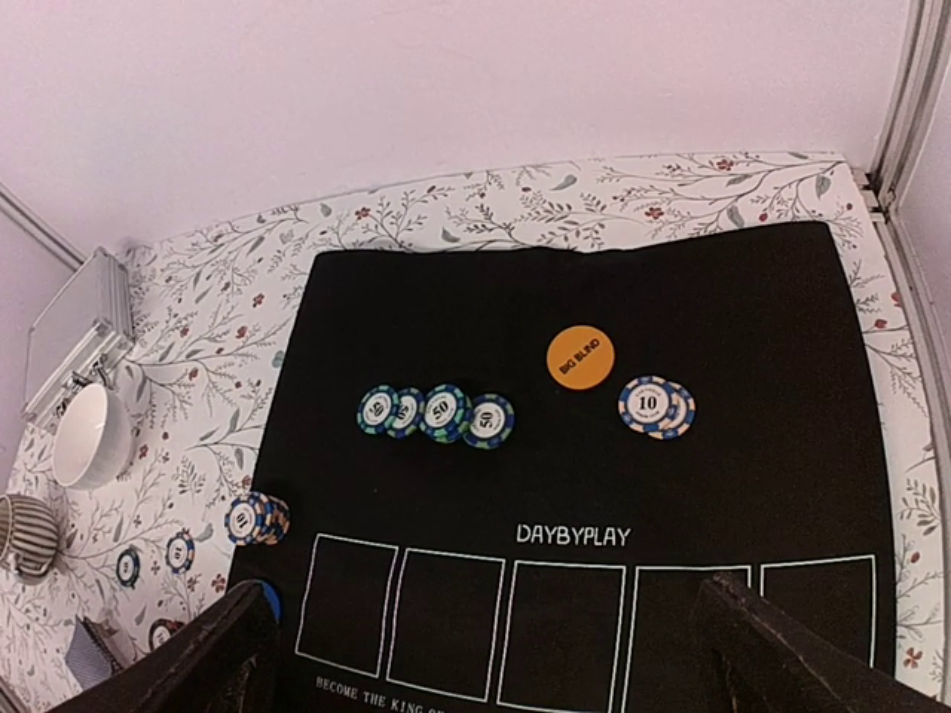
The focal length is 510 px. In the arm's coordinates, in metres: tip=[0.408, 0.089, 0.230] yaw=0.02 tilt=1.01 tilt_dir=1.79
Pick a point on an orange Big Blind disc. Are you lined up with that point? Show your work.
Orange Big Blind disc: at (583, 349)
Going straight down, the gripper lands at: (592, 617)
Gap right in the picture ≈ 0.012 m
Gap up in the picture ≈ 0.182 m
Picture right, in the arm's axes = (cos(yaw), sin(yaw)) = (cos(0.02), sin(0.02)) = (1.000, 0.020)
Picture up, in the arm's axes = (-sin(yaw), cos(yaw)) = (-0.020, 1.000)
Move = gap right × picture right + gap up × picture up = 0.012 × (1.000, 0.020) + 0.182 × (-0.020, 1.000) = (0.008, 0.182) m
New position = tip + move = (0.408, 0.089) + (0.008, 0.182) = (0.416, 0.271) m
Distance to move = √(0.008² + 0.182²) = 0.182 m
Lined up (within 0.02 m)? 0.182 ≥ 0.02, so no
